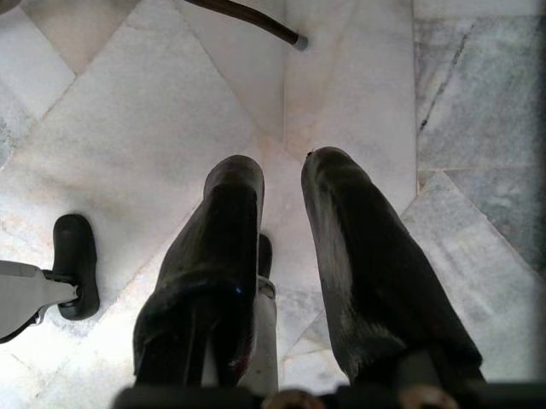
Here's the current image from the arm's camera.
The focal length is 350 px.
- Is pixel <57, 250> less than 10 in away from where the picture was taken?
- no
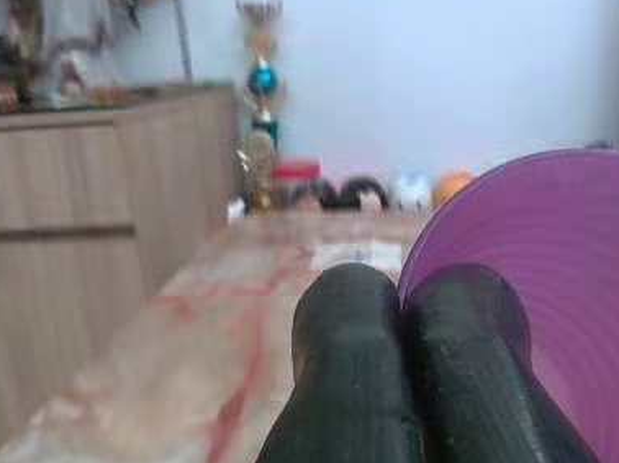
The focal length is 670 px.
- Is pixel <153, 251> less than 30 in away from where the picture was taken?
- no
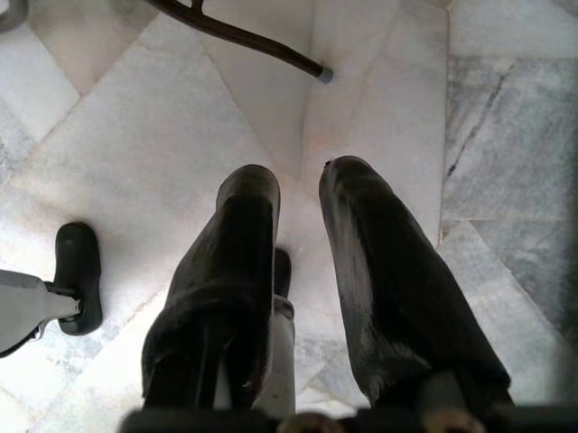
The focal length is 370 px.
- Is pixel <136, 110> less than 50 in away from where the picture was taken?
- yes
